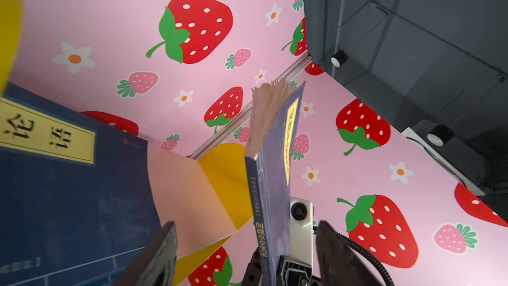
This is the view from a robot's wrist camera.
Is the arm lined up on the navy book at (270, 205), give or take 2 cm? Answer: no
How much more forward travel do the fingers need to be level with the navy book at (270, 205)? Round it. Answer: The navy book at (270, 205) is 5 cm ahead.
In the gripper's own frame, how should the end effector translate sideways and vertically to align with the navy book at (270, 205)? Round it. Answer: You'd move 2 cm right and 4 cm down.
